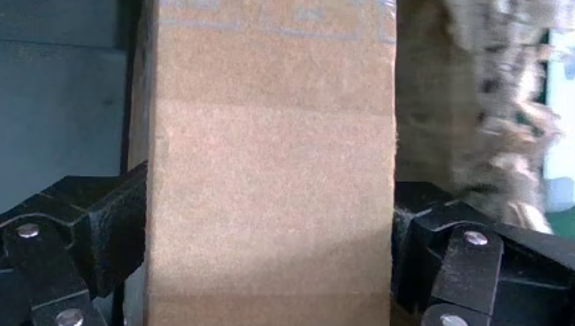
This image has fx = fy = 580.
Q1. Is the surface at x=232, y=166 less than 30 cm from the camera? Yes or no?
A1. Yes.

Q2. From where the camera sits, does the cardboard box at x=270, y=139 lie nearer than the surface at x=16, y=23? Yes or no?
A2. Yes.

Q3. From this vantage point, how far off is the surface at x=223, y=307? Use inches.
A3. Somewhere near 4.7 in.

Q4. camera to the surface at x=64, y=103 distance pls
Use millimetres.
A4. 335 mm, roughly.

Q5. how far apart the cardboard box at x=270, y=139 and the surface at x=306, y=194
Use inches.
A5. Roughly 0.5 in in a straight line.

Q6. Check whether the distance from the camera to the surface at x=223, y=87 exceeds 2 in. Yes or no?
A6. Yes.

